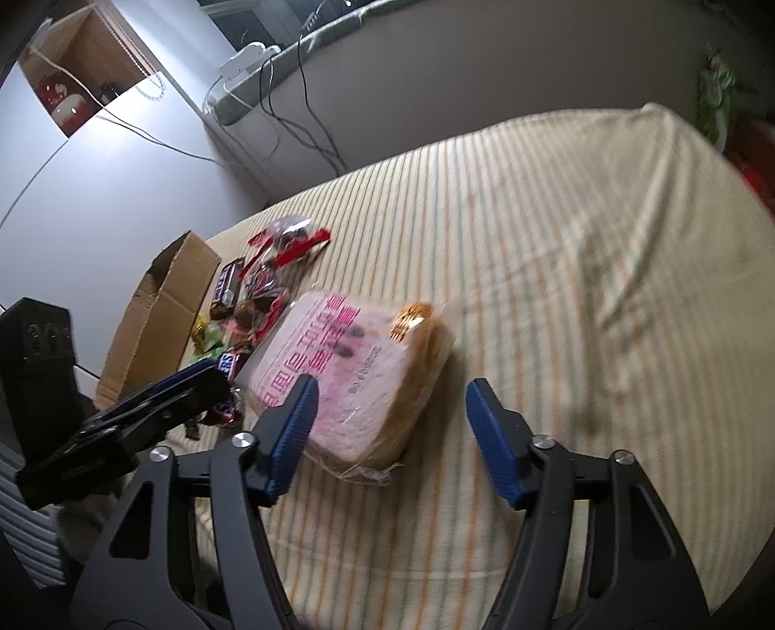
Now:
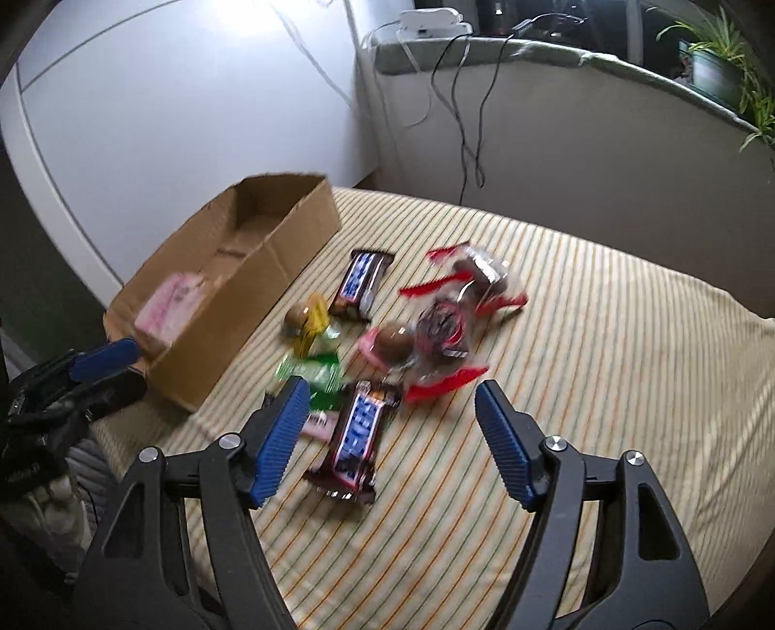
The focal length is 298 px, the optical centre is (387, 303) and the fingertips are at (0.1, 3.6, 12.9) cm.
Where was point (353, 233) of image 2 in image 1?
[228, 258]
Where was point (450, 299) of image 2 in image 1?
[259, 263]
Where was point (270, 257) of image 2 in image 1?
[170, 302]
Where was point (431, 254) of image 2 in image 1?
[251, 241]
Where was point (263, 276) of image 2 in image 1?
[171, 317]
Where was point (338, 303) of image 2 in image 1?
[212, 307]
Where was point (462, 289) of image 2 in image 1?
[266, 252]
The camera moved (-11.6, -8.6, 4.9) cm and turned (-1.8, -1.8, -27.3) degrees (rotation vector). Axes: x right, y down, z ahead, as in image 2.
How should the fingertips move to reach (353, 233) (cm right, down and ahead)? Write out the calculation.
Same point in image 1: (228, 258)
Lens distortion: too large to triangulate
Depth by eye ≈ 31.7 cm
Right of the camera ≈ -3.7 cm
Down from the camera ≈ -7.7 cm
Offset = (right, down, depth) − fingertips = (-3.7, -7.7, 31.7) − (0.1, 3.6, 12.9) = (-3.8, -11.3, 18.8) cm
Between the fingers? no
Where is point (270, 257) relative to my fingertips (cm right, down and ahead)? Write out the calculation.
Same point in image 1: (170, 302)
Lens distortion: too large to triangulate
Depth by eye ≈ 23.5 cm
Right of the camera ≈ -9.9 cm
Down from the camera ≈ -3.9 cm
Offset = (right, down, depth) − fingertips = (-9.9, -3.9, 23.5) − (0.1, 3.6, 12.9) = (-10.0, -7.5, 10.6) cm
Between the fingers? no
